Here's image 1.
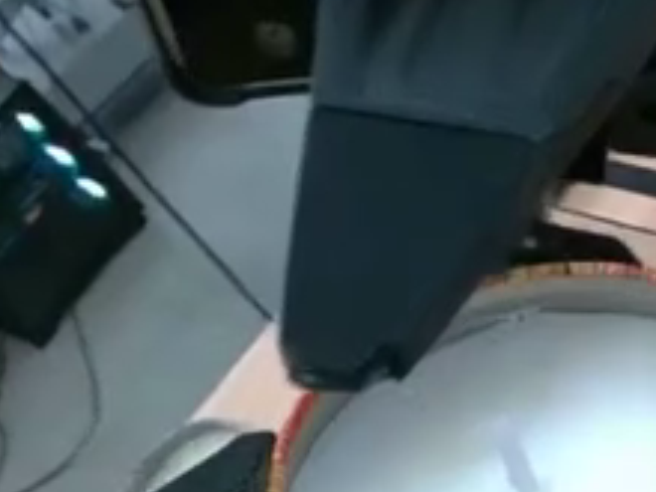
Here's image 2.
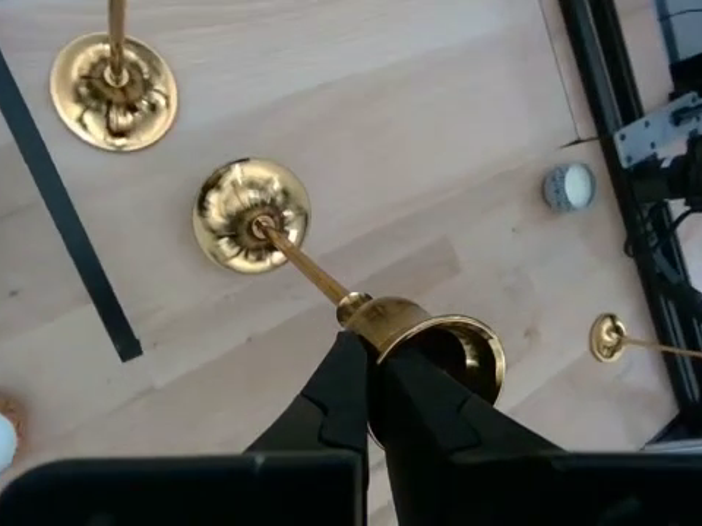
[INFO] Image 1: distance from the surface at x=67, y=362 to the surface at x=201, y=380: 0.5 m.
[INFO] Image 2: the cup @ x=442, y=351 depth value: 0.1 m.
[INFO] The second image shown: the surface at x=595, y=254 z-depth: 0.7 m.
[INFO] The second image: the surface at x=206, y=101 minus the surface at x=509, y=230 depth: -0.3 m.
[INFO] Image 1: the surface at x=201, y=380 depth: 2.1 m.
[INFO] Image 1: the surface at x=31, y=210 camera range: 2.5 m.
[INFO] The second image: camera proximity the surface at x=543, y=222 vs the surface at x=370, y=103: The surface at x=370, y=103.
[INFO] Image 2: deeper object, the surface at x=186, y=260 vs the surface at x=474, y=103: The surface at x=474, y=103.
